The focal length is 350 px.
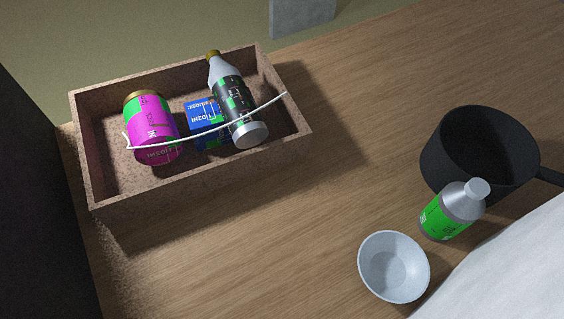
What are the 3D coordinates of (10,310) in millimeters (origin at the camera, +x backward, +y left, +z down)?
(-315, 246, 137)

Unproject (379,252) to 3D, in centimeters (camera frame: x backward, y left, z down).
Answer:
(-58.0, -16.3, 15.5)

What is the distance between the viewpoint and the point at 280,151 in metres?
0.625

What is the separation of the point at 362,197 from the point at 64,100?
1.573m

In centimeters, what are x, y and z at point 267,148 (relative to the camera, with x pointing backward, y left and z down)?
(-59.7, 2.5, -1.9)

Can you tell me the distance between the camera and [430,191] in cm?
64.8

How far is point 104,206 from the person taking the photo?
0.531 metres

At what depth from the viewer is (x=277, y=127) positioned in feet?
2.327

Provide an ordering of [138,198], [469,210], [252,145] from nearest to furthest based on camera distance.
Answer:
[469,210] → [138,198] → [252,145]

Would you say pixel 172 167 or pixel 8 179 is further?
pixel 172 167

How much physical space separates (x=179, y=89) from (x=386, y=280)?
549 mm

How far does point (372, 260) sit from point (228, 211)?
0.257 meters

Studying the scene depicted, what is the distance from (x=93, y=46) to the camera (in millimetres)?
1827

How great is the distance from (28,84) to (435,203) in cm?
189.1

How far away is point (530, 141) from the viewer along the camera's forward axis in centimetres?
60.8

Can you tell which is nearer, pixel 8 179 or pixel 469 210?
pixel 8 179

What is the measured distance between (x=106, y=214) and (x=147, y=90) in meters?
0.238

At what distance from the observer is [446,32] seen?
0.891 metres

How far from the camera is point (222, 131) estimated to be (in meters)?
0.647

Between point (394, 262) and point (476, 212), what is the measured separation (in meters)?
0.150

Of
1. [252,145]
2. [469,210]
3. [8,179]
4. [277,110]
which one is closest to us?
[8,179]

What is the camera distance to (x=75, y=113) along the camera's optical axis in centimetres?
62.0

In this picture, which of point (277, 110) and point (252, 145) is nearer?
point (252, 145)
